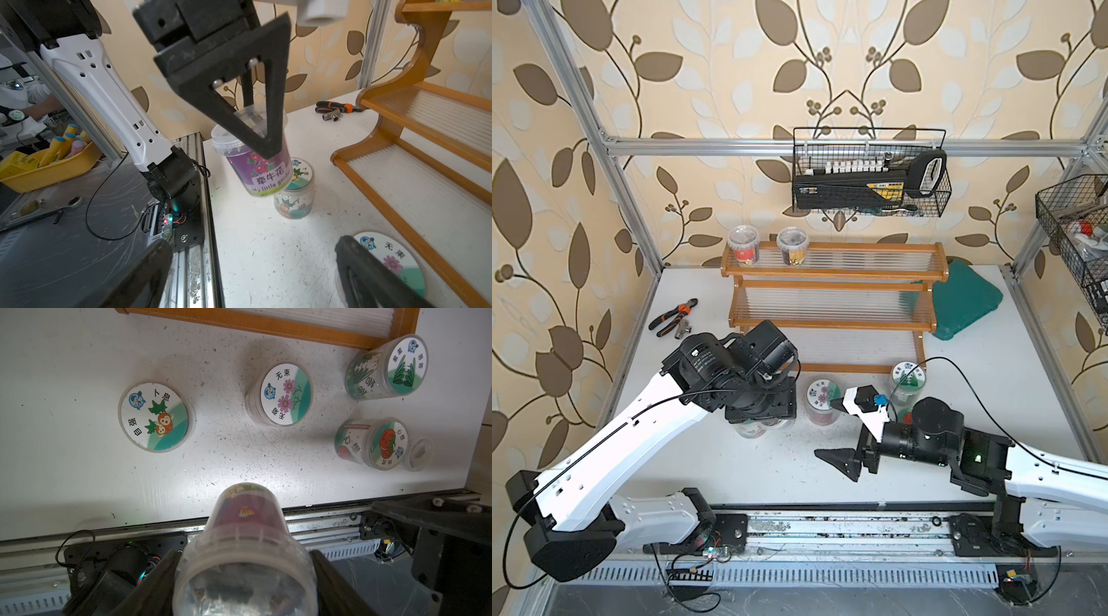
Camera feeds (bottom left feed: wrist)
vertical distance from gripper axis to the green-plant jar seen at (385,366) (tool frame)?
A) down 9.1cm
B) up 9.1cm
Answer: B
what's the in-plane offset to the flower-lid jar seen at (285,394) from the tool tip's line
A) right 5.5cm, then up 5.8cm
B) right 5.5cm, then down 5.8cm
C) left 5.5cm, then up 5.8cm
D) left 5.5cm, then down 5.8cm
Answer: A
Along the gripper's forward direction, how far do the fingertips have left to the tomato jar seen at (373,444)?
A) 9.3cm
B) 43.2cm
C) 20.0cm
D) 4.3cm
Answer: C
